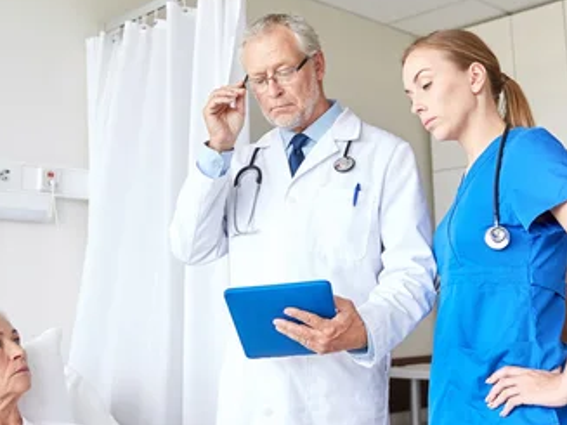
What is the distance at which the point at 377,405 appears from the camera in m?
1.46

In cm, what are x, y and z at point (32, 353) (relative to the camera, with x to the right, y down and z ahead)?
(-61, 34, 186)

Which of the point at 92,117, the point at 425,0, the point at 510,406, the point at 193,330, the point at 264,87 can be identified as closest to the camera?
the point at 510,406

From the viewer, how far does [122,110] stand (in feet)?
8.03

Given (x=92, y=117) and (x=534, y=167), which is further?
(x=92, y=117)

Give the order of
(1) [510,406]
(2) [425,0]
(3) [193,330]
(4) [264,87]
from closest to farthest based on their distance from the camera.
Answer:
(1) [510,406], (4) [264,87], (3) [193,330], (2) [425,0]

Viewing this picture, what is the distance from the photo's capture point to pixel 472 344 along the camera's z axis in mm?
1200

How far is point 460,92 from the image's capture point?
1289 millimetres

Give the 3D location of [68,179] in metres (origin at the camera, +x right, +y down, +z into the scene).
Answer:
(-0.71, -0.11, 2.58)

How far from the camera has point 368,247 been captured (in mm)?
1531

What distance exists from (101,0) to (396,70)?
179 cm

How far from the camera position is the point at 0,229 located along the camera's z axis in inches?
94.8

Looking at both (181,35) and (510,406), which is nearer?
(510,406)

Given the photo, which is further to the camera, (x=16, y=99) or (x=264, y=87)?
(x=16, y=99)

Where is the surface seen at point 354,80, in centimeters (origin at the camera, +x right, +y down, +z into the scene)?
(34, -63, 381)

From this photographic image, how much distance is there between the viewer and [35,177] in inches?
97.8

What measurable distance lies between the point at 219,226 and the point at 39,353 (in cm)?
58

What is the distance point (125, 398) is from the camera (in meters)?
2.28

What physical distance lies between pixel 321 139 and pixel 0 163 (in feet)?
4.03

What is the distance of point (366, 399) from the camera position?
4.76ft

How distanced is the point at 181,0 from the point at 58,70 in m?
0.50

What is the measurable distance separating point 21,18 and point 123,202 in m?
0.71

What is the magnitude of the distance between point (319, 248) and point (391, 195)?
6.9 inches
